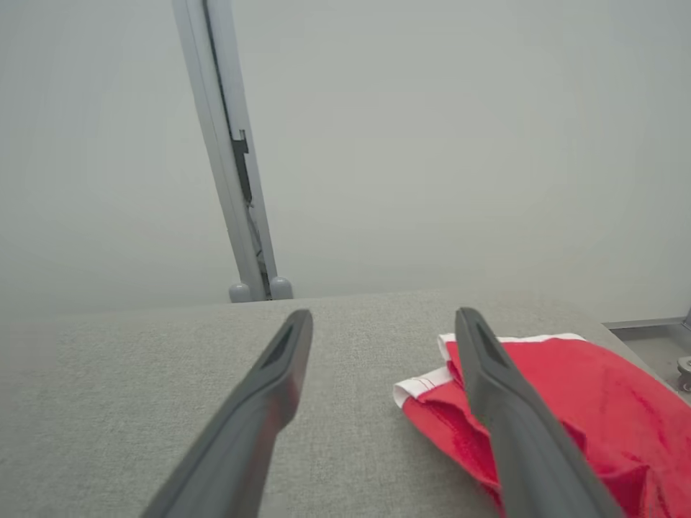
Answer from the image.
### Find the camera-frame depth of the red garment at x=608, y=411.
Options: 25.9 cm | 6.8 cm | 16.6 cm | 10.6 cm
16.6 cm

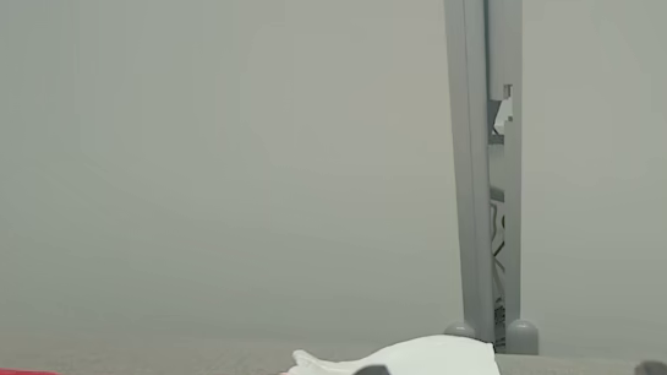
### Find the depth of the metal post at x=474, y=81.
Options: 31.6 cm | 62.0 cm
62.0 cm

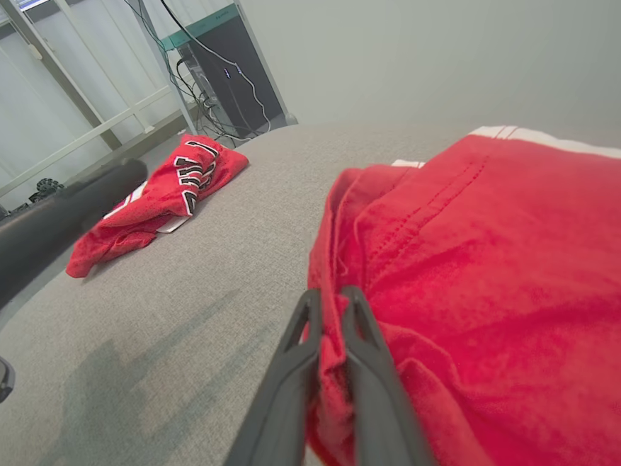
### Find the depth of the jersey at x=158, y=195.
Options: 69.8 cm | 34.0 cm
34.0 cm

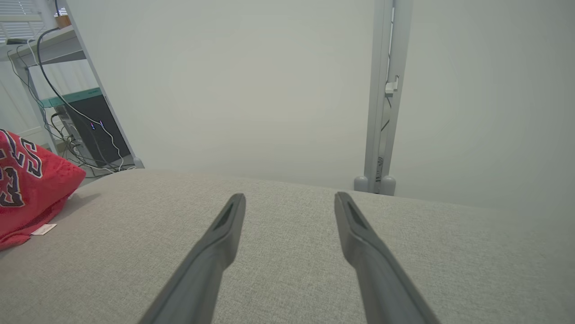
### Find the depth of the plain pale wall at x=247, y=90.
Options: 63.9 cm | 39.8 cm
63.9 cm

